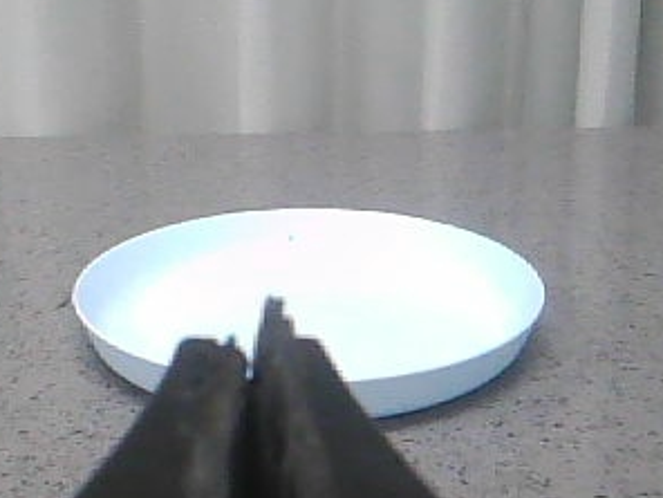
> When you look at this picture and think about how far things are from the camera, which would you say is nearer, the spot at (496, 312) or the spot at (269, 12)? Answer in a sentence.
It looks like the spot at (496, 312) is nearer.
> The spot at (469, 465) nearer to the lens than the spot at (77, 115)? (yes/no)
yes
> What distance is the spot at (251, 68) from the camera at? A rough figure will do. Answer in a sentence.
The camera is 75 centimetres from the spot at (251, 68).
> What's the distance to the spot at (124, 12) from the camera position? A rough figure will do. Tell me briefly.
Approximately 75 centimetres.
> Quick one: depth of the spot at (115, 487)? A rough figure will do. Tell me briefly.
9 centimetres from the camera.
